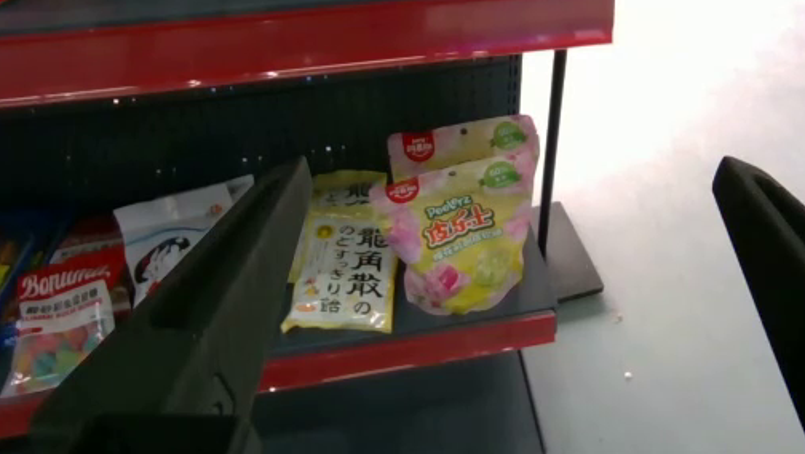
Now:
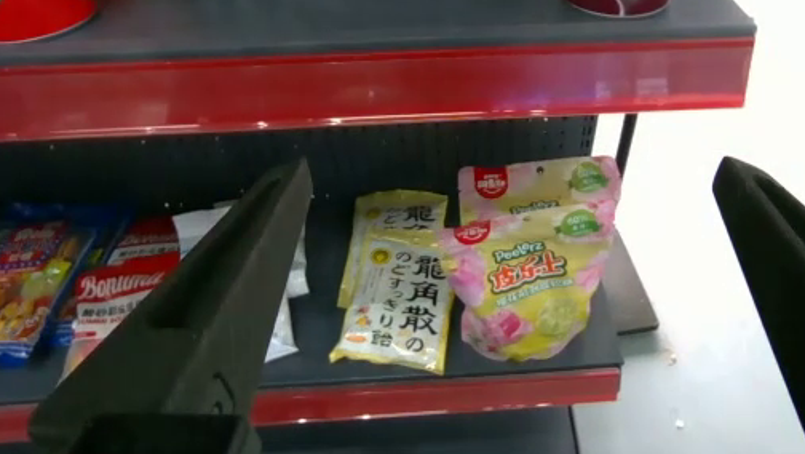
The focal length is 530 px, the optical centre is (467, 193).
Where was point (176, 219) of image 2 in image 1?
[117, 215]
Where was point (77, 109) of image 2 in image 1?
[8, 79]
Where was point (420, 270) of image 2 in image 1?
[364, 241]
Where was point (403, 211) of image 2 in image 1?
[344, 189]
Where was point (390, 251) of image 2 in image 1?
[334, 226]
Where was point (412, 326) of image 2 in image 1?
[359, 292]
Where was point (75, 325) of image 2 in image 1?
[19, 324]
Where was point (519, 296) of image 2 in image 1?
[454, 250]
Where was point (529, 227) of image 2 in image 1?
[455, 182]
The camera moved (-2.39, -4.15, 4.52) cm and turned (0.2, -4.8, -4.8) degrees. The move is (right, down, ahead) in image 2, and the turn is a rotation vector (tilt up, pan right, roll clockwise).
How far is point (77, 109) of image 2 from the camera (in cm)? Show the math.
Match in image 1: (8, 79)
Lens distortion: small
With the camera's turn undone = (8, 79) rotated by (-0.2, 4.8, 4.8) degrees = (91, 54)
Parallax in y = 54 - 109 = -55 px
Pixels from centre = 54 - 193 = -139 px
Depth = (focal length · move down - pixels from centre · move ahead) / parallax = (530 · (-4.15) - (-139) · 4.52) / (-55) = (-2199.5 - (-628.28)) / (-55) = -1571.22 / (-55) = 28.6 cm
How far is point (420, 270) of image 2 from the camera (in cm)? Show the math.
Match in image 1: (364, 241)
Lens distortion: small
With the camera's turn undone = (364, 241) rotated by (-0.2, 4.8, 4.8) degrees = (406, 235)
Parallax in y = 235 - 270 = -35 px
Pixels from centre = 235 - 193 = 42 px
Depth = (focal length · move down - pixels from centre · move ahead) / parallax = (530 · (-4.15) - 42 · 4.52) / (-35) = (-2199.5 - 189.84) / (-35) = -2389.34 / (-35) = 68.3 cm
